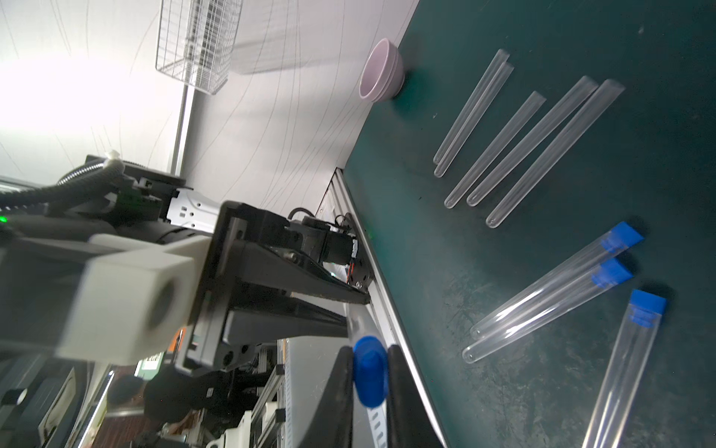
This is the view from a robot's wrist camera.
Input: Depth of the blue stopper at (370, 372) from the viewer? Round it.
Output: ~8 cm
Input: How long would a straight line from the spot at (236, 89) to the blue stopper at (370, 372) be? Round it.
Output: ~68 cm
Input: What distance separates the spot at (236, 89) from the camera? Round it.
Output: ~59 cm
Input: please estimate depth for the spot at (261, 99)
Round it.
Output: ~62 cm
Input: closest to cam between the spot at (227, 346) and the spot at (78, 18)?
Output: the spot at (227, 346)
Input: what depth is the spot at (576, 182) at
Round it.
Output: ~22 cm
